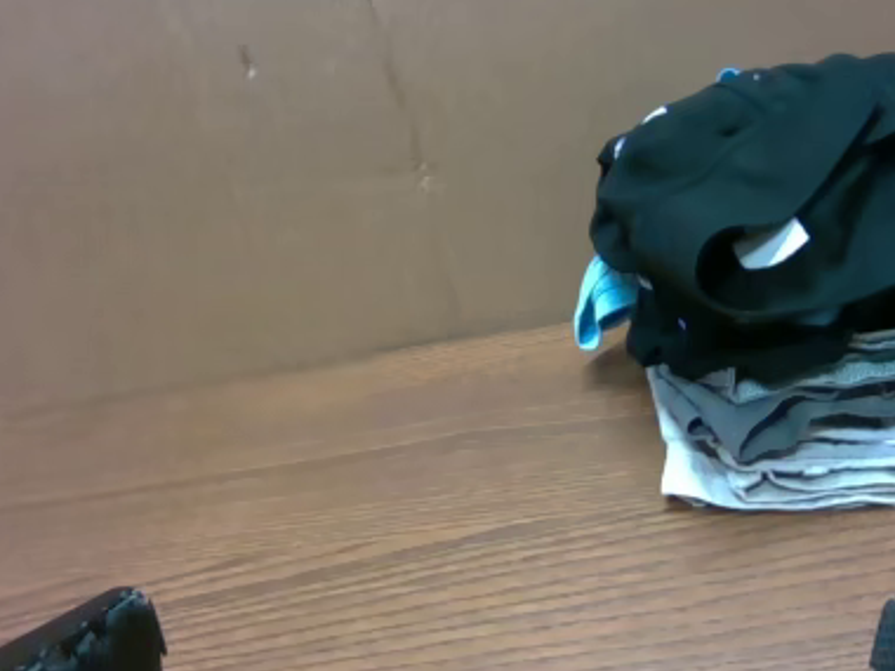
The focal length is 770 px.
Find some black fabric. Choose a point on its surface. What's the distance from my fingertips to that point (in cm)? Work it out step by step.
Where the fingertips would meet: at (514, 632), depth ~ 9.5 cm
Black fabric: at (830, 142), depth ~ 35.5 cm
Forward = object depth - fingertip depth = 35.5 - 9.5 = 26.0 cm
Right of the fingertips ~ 14.7 cm
Down from the fingertips ~ -13.3 cm
Total distance = sqrt(forward**2 + right**2 + down**2) = sqrt(26.0**2 + 14.7**2 + (-13.3)**2) = 32.7 cm
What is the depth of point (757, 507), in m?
0.377
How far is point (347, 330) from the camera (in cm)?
65.6
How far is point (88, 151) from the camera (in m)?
0.587
